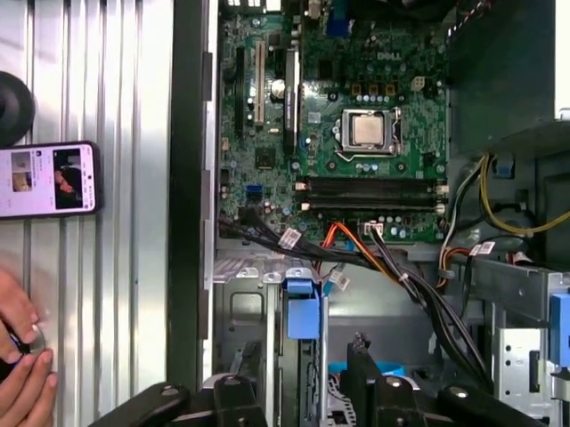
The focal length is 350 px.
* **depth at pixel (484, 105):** 324 millimeters
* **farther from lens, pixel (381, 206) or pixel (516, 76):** pixel (381, 206)
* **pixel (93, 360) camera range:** 388 millimeters
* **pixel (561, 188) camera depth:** 357 millimeters
